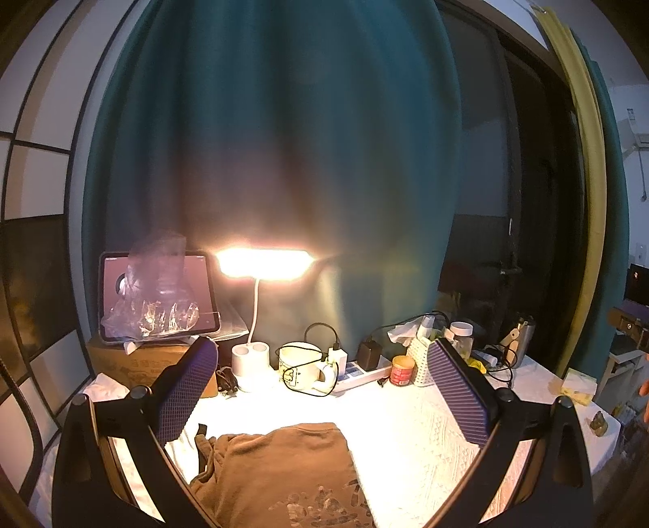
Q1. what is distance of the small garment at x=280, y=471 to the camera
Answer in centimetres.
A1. 27.7 cm.

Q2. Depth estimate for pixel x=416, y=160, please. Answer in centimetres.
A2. 41.6 cm.

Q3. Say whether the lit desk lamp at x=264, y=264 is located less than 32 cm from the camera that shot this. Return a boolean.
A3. False

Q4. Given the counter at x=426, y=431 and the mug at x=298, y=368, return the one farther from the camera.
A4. The mug.

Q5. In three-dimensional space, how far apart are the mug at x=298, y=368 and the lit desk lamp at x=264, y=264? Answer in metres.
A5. 0.246 m.

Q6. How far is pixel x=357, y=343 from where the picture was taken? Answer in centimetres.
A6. 58.6 cm.

